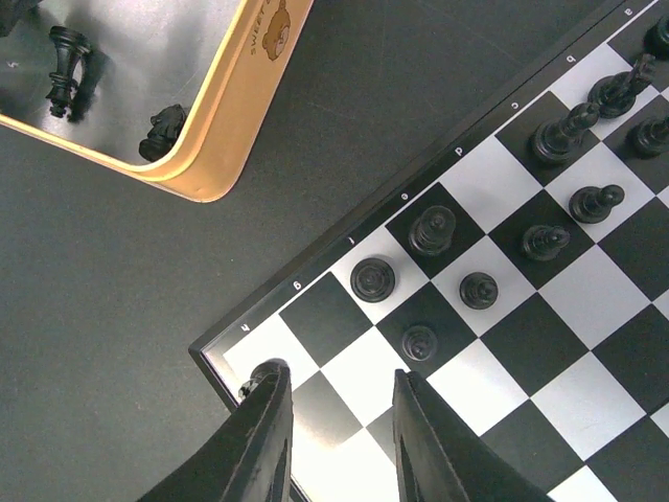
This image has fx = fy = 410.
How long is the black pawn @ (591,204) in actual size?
Roughly 2.0 centimeters.

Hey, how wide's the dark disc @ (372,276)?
Roughly 1.9 centimeters.

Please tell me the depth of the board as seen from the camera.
Roughly 16.8 centimeters.

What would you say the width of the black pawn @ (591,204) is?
Roughly 1.4 centimeters.

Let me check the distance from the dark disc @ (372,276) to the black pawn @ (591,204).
Roughly 9.3 centimeters.

